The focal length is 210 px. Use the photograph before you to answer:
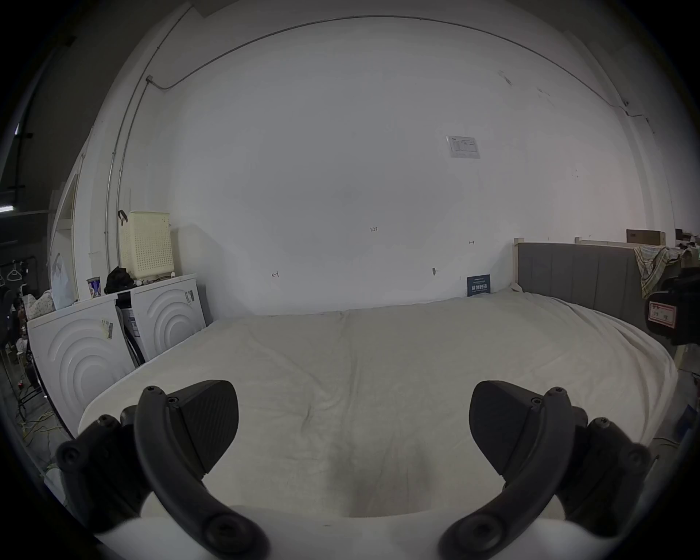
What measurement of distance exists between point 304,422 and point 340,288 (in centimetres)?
90.8

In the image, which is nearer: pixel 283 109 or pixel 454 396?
pixel 454 396

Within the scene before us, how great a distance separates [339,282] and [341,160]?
0.745 m

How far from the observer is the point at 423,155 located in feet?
3.538

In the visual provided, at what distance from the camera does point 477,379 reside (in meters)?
0.429

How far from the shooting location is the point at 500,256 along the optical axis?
1.134 m

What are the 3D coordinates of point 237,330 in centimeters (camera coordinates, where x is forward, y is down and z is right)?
(98.0, 26.2, -60.0)

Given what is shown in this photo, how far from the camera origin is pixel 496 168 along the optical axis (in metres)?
1.041

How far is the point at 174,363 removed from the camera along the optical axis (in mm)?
599

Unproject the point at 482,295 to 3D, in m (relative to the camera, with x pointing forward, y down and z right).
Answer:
(1.112, 0.088, 0.808)

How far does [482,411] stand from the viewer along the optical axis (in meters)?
0.066

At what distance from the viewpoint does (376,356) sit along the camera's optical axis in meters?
0.639

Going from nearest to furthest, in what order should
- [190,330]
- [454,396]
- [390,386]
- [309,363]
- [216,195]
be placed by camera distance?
[454,396]
[390,386]
[309,363]
[190,330]
[216,195]

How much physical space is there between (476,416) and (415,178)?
1.283 meters

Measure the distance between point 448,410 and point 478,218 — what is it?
1172 mm

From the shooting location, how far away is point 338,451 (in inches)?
11.67

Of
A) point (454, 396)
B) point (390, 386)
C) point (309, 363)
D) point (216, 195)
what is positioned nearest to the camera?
point (454, 396)

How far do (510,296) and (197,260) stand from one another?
2.118m

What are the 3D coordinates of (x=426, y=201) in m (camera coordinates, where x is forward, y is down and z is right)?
(1.129, -0.471, 0.451)

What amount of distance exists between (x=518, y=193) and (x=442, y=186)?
61.3 cm

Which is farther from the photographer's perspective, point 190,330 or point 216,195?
point 216,195

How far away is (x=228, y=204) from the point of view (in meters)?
1.219
